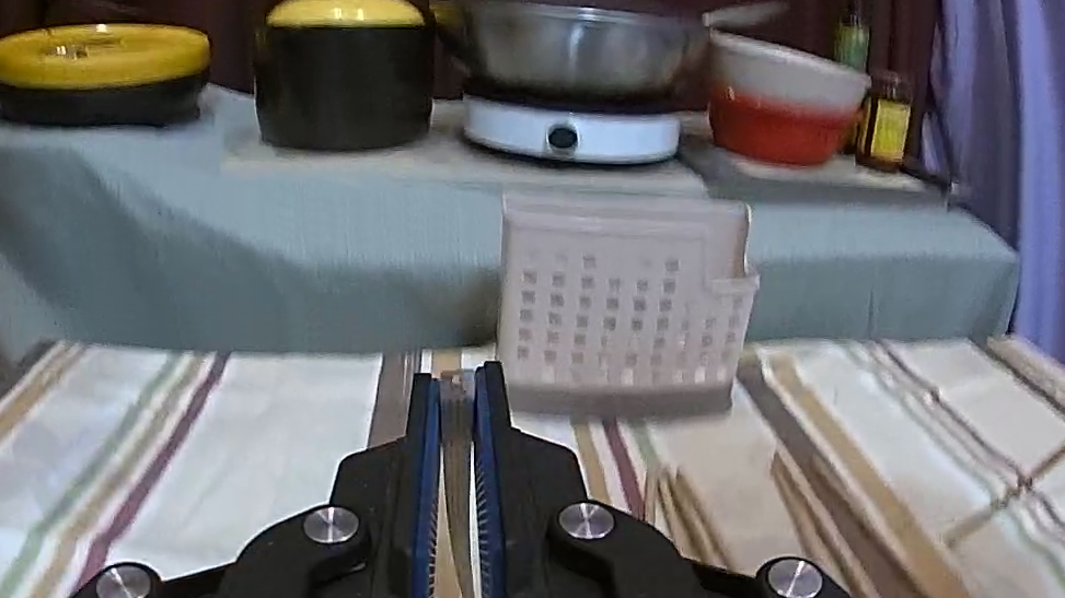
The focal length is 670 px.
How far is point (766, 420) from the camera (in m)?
0.455
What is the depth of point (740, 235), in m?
0.471
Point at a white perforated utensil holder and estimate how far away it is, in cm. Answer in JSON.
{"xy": [625, 301], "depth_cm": 43.9}
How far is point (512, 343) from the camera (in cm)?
45.8
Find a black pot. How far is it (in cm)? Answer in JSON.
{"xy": [339, 63], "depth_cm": 68.9}
